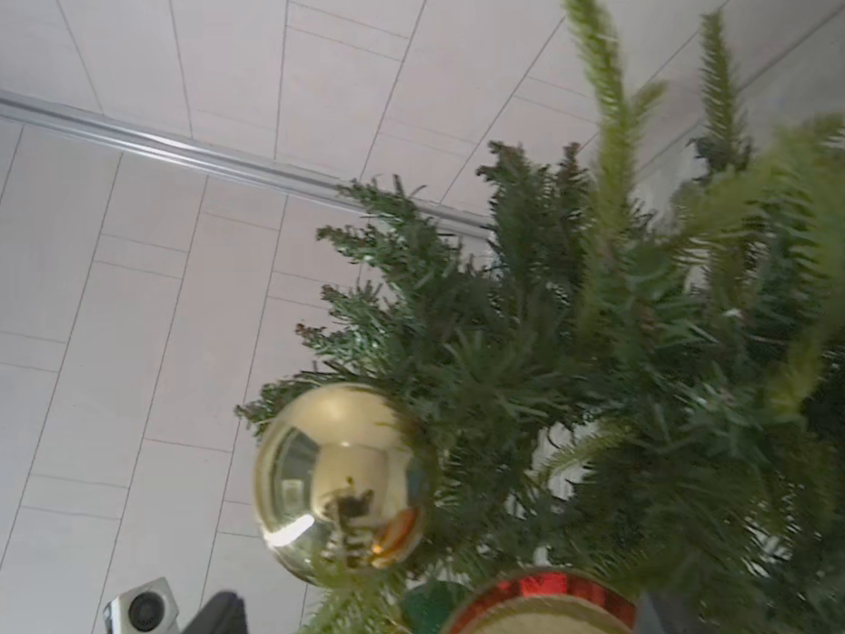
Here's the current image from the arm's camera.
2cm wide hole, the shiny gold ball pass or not no
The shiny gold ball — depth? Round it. 18cm
